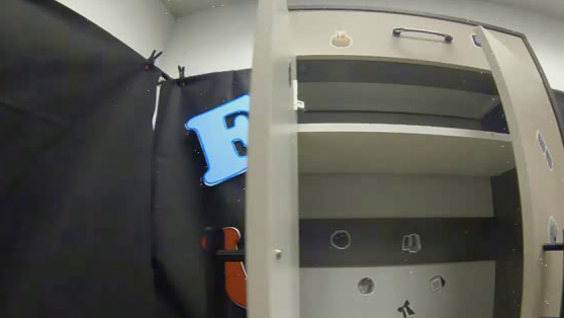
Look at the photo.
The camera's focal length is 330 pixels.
Which one is more in the foreground, point (203,239) or the tall pale-grey cabinet @ (397,217)?
=> The tall pale-grey cabinet @ (397,217).
Could you figure out which of point (183,216) and point (137,291) is farther away?
=> Point (183,216).
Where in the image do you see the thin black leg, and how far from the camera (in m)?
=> Not in the image.
Of point (456,31) and point (121,316), which has the smaller depth?
=> Point (456,31).
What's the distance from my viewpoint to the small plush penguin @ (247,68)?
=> Small plush penguin not found.
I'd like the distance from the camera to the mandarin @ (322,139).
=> Mandarin not found.
